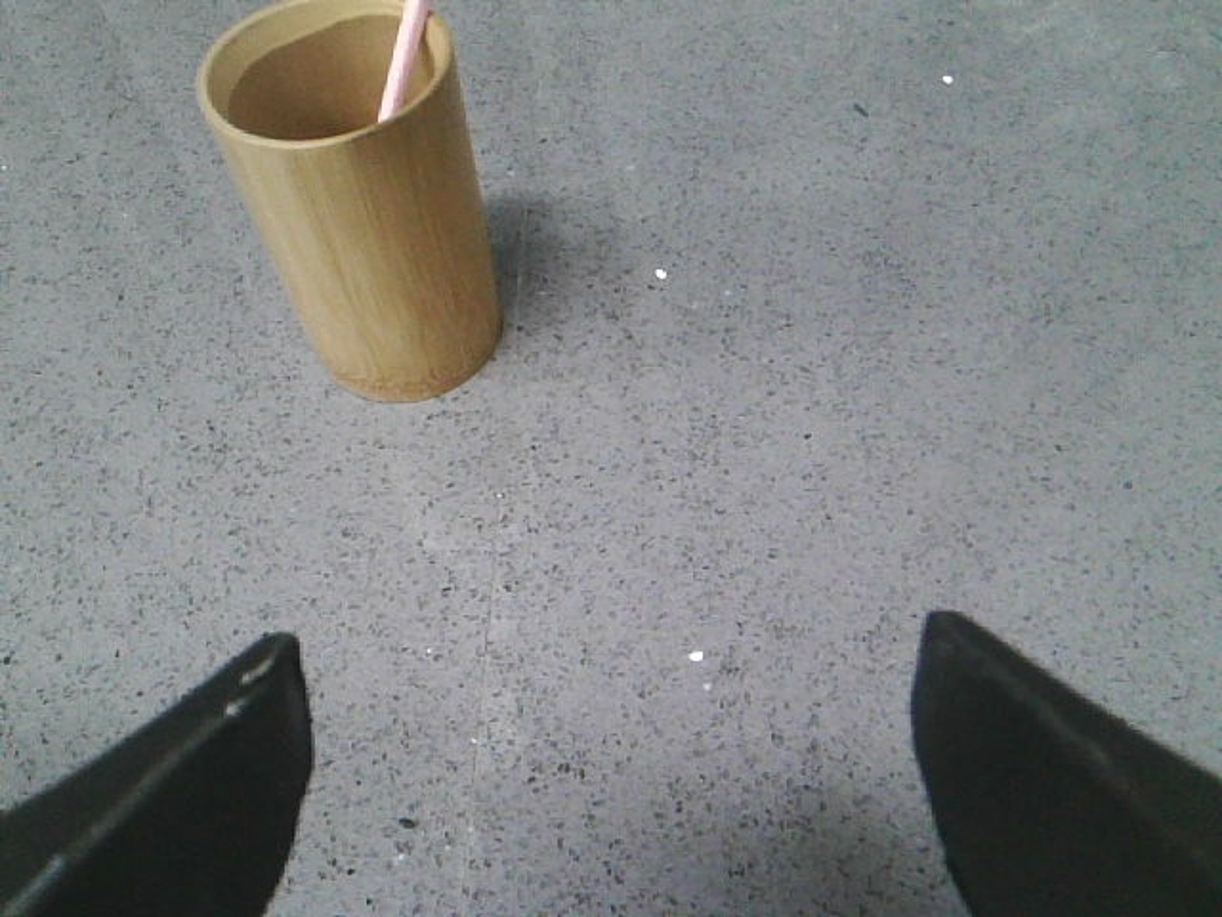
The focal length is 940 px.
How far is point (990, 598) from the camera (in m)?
0.329
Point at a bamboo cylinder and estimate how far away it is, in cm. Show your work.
Position in the image: (367, 211)
Edge pixels: (254, 218), (475, 177)
Apparent size = sqrt((475 - 254)^2 + (218 - 177)^2) = 225 px
Actual size: about 7.5 cm
Depth = focal length * actual size / apparent size = 940 * 7.5 / 225 = 31.3 cm
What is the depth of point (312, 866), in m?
0.286
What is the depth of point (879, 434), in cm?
37.0
